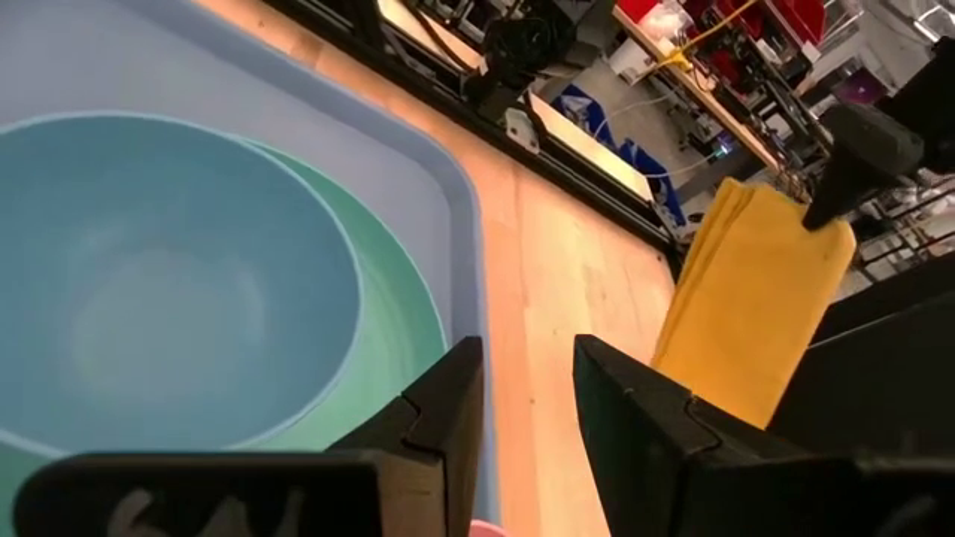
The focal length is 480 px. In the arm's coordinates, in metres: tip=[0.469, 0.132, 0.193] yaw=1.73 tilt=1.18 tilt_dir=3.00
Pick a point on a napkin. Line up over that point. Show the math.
Napkin: pixel (746, 300)
Spot straight below the gripper: (257, 534)
Error right in the image: about 0.304 m
Error up in the image: about 0.190 m
Image right, in the arm's axes = (cos(yaw), sin(yaw)) = (cos(1.73), sin(1.73)) = (-0.159, 0.987)
Image up, in the arm's axes = (-sin(yaw), cos(yaw)) = (-0.987, -0.159)
Move = error right * image right + error up * image up = 0.304 * (-0.159, 0.987) + 0.190 * (-0.987, -0.159) = (-0.236, 0.270) m
New position = tip + move = (0.469, 0.132) + (-0.236, 0.270) = (0.233, 0.402) m
Distance to move = sqrt((-0.236)^2 + 0.270^2) = 0.359 m
Lined up before moving (within 0.02 m)? 0.359 >= 0.02, so no
